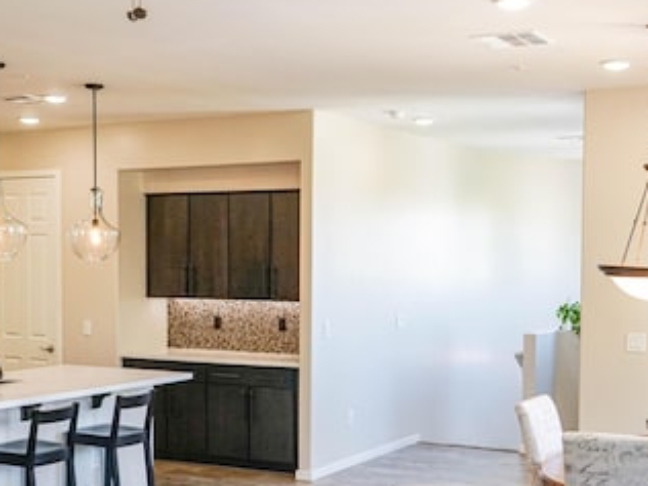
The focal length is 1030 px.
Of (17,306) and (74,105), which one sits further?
(17,306)

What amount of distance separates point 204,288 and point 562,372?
125 inches

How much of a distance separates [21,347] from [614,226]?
18.1 feet

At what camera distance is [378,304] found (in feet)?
28.3

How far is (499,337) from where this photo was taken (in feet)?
33.9

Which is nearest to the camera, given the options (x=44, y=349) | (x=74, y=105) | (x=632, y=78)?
(x=632, y=78)

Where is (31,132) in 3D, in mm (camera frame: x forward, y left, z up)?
(9313, 2560, 963)

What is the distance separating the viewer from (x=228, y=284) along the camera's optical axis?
8.62 metres

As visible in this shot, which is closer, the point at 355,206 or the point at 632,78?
the point at 632,78

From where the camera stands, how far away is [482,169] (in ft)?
33.8

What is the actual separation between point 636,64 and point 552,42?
80 centimetres

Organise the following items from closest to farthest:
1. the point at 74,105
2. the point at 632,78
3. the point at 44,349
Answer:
the point at 632,78 → the point at 74,105 → the point at 44,349

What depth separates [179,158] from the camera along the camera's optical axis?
8546 mm

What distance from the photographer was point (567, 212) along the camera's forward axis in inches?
434

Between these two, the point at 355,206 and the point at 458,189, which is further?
the point at 458,189

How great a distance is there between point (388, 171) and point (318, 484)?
276cm

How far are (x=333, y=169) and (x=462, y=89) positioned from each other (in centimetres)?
159

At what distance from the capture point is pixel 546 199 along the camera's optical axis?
35.6 ft

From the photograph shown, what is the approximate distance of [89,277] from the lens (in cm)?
891

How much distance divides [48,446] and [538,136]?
5.24m

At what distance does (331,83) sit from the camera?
6.66 meters

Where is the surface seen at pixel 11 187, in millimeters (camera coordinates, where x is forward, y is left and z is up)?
(9435, 2783, 485)

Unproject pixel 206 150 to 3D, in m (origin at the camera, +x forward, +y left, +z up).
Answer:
(8.40, 0.94, 0.73)
